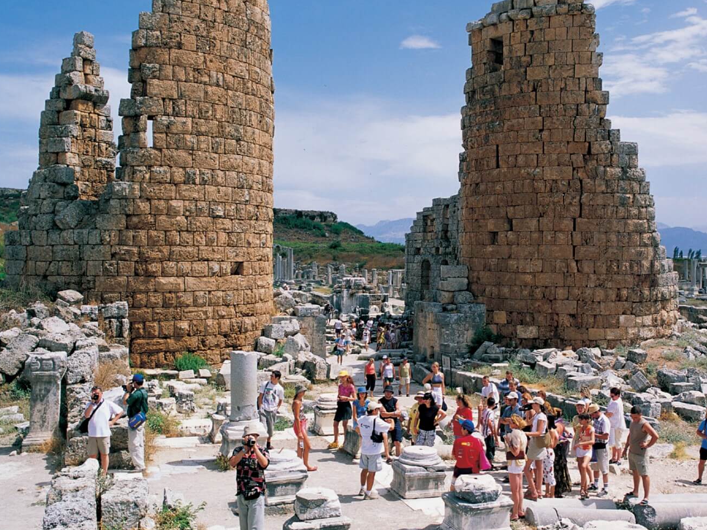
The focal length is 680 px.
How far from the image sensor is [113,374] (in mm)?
12918

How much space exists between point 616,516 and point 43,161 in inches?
566

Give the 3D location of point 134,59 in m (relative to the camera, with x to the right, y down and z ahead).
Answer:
(-4.88, -4.57, 15.03)

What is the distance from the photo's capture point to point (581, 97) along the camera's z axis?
1726cm

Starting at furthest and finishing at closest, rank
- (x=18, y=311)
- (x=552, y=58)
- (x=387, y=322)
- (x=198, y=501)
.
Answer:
1. (x=387, y=322)
2. (x=552, y=58)
3. (x=18, y=311)
4. (x=198, y=501)

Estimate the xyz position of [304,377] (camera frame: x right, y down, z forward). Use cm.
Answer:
(-115, 261, 1577)

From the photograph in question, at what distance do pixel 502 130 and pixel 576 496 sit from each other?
10.9 metres

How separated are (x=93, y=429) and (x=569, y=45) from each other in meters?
14.5

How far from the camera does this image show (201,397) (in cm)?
1365

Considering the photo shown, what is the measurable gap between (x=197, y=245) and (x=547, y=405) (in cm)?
882

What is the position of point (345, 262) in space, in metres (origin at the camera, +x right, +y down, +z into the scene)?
(-0.82, -0.29, 68.00)

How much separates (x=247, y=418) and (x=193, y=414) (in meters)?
2.30

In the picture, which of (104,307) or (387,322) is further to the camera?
(387,322)

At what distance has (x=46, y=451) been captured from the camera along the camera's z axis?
9.83m

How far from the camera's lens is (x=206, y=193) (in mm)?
15388

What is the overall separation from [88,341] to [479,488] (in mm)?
8188

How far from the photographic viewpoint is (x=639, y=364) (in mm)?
15724

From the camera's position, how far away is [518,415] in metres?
9.82

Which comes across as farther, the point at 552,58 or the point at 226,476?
the point at 552,58

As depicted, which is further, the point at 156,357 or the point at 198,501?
the point at 156,357

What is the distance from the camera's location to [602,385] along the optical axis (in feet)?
46.8

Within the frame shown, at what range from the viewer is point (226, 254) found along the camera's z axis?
1576cm

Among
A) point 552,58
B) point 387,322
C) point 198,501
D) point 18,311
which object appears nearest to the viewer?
point 198,501
